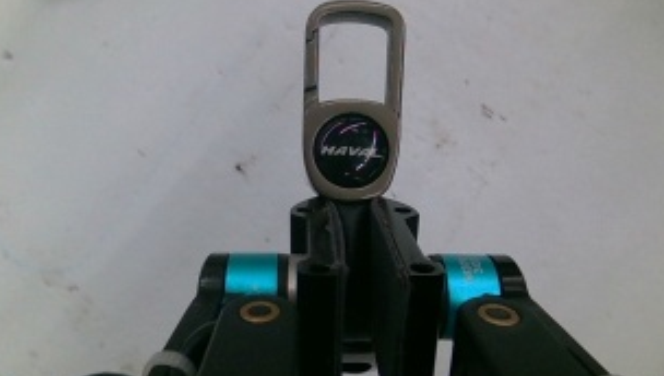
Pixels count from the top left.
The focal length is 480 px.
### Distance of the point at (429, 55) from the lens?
Approx. 28.7 centimeters.

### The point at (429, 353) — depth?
Approx. 8.2 centimeters.

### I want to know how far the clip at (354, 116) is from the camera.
Approx. 11.2 centimeters.

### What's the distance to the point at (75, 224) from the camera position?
Approx. 25.8 centimeters.

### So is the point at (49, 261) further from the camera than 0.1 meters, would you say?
Yes.

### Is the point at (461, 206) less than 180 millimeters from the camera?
No.

